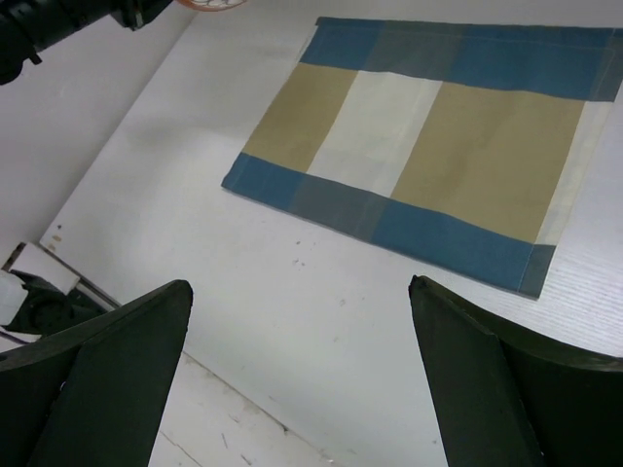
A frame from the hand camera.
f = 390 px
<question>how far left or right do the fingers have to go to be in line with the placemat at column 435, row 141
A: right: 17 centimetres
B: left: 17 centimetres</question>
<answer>A</answer>
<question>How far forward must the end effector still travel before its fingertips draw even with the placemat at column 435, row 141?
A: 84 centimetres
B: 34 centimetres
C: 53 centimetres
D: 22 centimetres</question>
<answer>B</answer>
